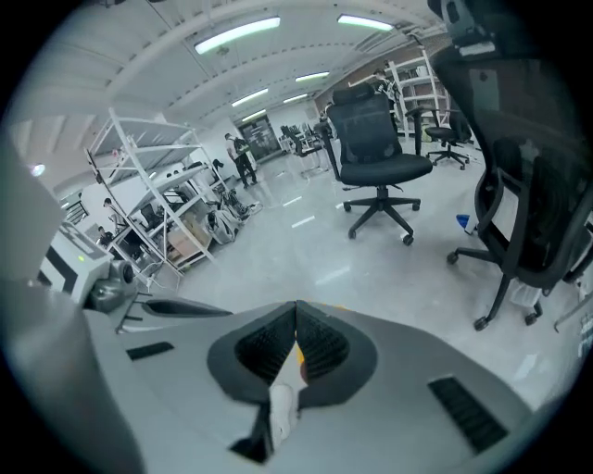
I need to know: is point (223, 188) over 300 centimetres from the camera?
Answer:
no
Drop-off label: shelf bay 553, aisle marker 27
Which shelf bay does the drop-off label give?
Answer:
The label gives shelf bay 553.
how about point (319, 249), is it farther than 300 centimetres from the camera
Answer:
no
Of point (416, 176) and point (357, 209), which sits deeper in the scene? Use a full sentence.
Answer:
In this photo, of point (416, 176) and point (357, 209), the more distant one is point (357, 209).
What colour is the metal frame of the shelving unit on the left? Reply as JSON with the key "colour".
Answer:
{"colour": "white"}
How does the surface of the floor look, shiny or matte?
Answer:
Shiny, with light reflections
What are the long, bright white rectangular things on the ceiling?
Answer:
Ceiling lights
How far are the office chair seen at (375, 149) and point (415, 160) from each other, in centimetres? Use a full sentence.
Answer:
The segment joining the office chair seen at (375, 149) and point (415, 160) has a length of 41.8 centimetres.
